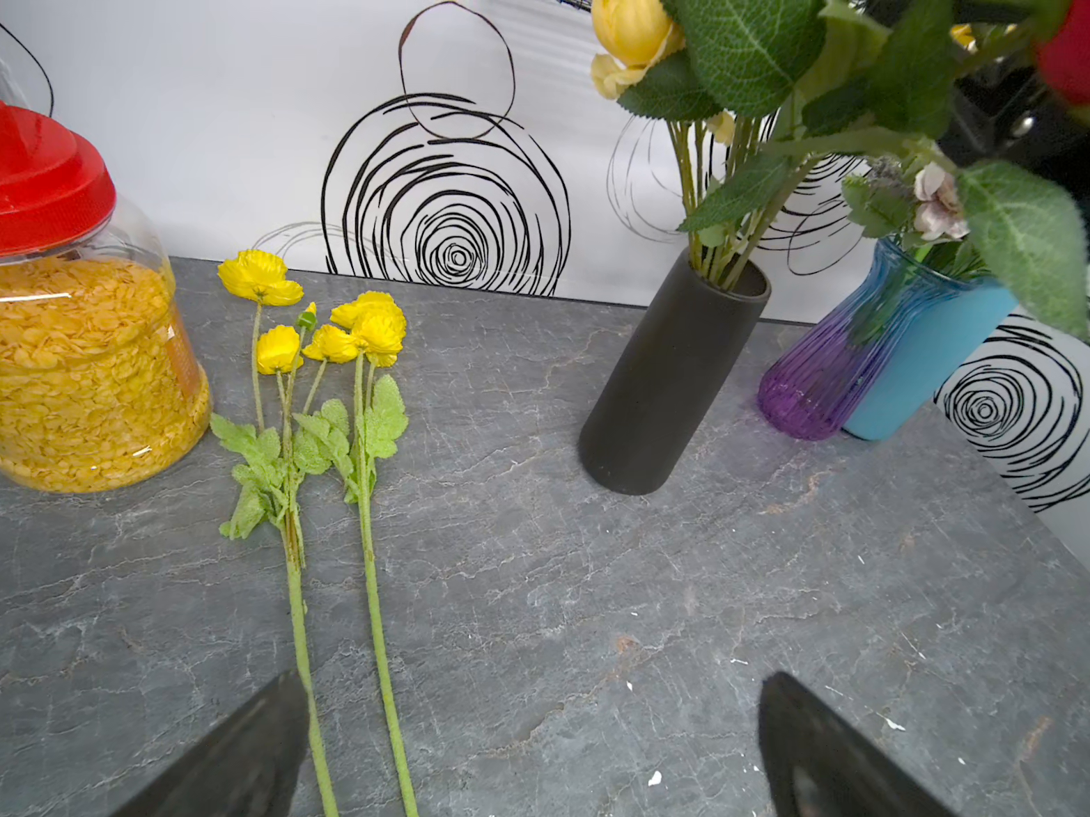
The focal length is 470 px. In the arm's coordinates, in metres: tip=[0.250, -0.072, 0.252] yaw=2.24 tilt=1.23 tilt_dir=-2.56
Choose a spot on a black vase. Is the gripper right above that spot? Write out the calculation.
Black vase: pixel (695, 328)
Going straight down, the gripper lands at: (432, 815)
Gap right in the image ≈ 0.136 m
Gap up in the image ≈ 0.248 m
Image right, in the arm's axes = (cos(yaw), sin(yaw)) = (cos(2.24), sin(2.24)) = (-0.620, 0.784)
Image up, in the arm's axes = (-sin(yaw), cos(yaw)) = (-0.784, -0.620)
Move = gap right × image right + gap up × image up = 0.136 × (-0.620, 0.784) + 0.248 × (-0.784, -0.620) = (-0.279, -0.047) m
Goal = tip + move = (0.250, -0.072) + (-0.279, -0.047) = (-0.029, -0.119) m
Length of the move = √((-0.279)² + (-0.047)²) = 0.283 m
Lined up (within 0.02 m)? 0.283 ≥ 0.02, so no
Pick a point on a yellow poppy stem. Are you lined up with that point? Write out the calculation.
Yellow poppy stem: pixel (361, 450)
Going straight down, the gripper lands at: (432, 815)
Gap right in the image ≈ -0.092 m
Gap up in the image ≈ 0.218 m
Image right, in the arm's axes = (cos(yaw), sin(yaw)) = (cos(2.24), sin(2.24)) = (-0.620, 0.784)
Image up, in the arm's axes = (-sin(yaw), cos(yaw)) = (-0.784, -0.620)
Move = gap right × image right + gap up × image up = -0.092 × (-0.620, 0.784) + 0.218 × (-0.784, -0.620) = (-0.114, -0.207) m
Goal = tip + move = (0.250, -0.072) + (-0.114, -0.207) = (0.136, -0.279) m
Length of the move = √((-0.114)² + (-0.207)²) = 0.236 m
Lined up (within 0.02 m)? 0.236 ≥ 0.02, so no
